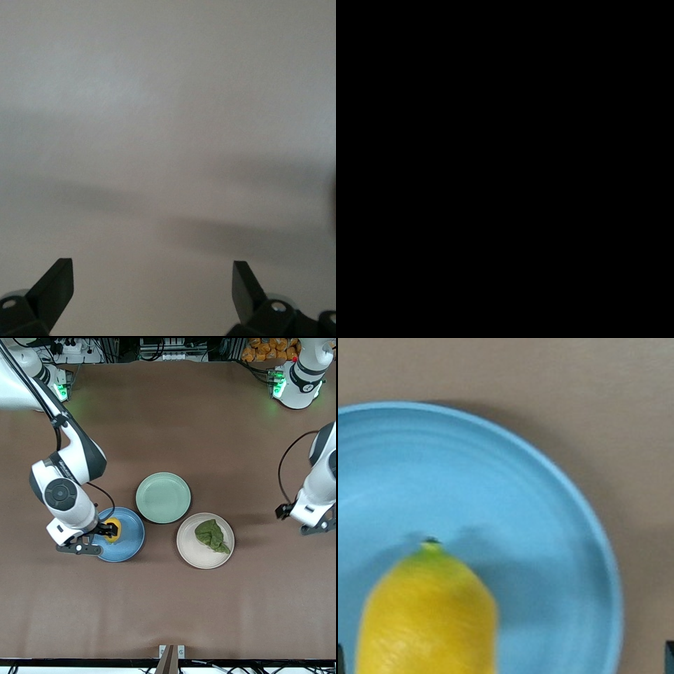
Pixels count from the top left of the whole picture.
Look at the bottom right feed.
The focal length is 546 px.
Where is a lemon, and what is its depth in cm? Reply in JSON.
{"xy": [427, 653], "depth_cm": 20.8}
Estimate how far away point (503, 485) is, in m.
0.249
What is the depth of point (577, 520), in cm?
24.4
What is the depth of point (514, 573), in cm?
25.7
